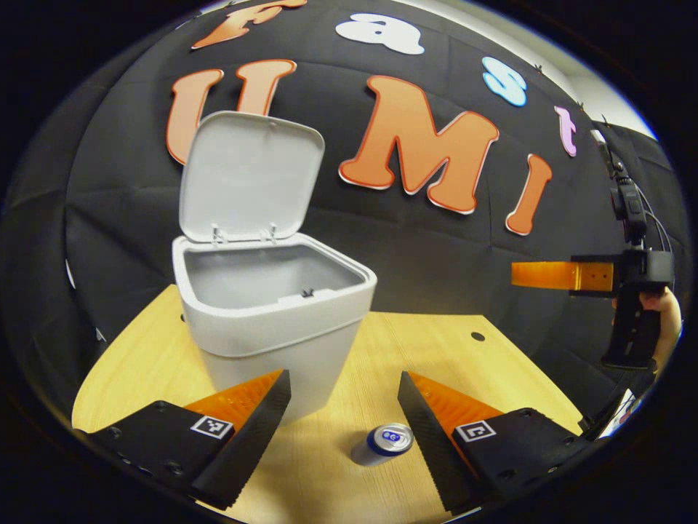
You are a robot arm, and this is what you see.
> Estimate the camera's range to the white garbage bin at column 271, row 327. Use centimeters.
17.7 centimeters.
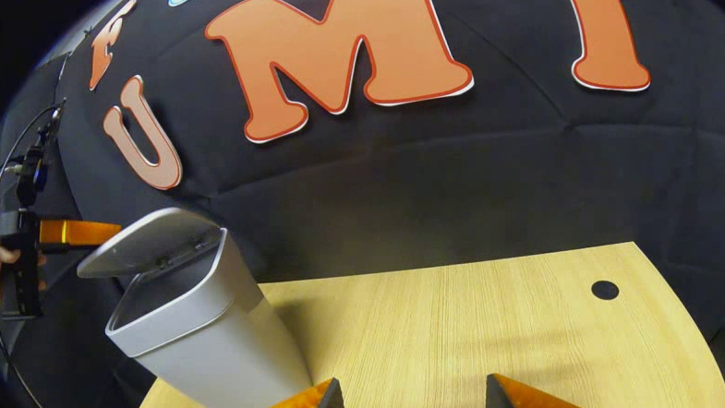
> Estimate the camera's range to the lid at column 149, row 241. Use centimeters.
29.7 centimeters.
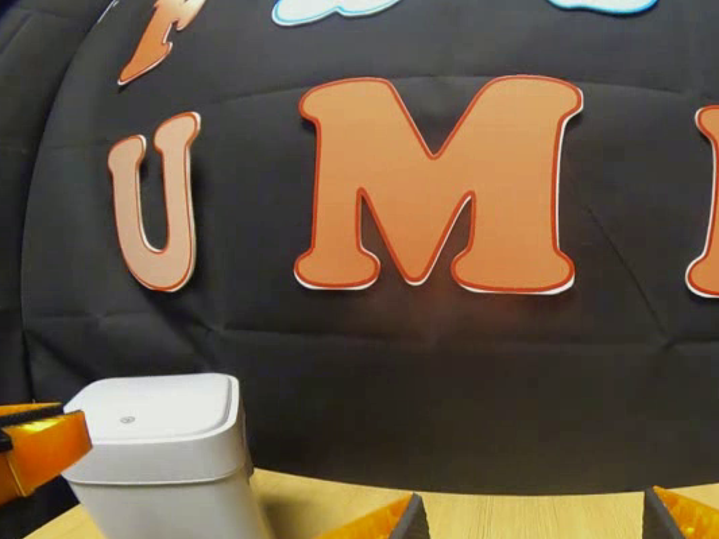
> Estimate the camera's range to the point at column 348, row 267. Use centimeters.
56.5 centimeters.
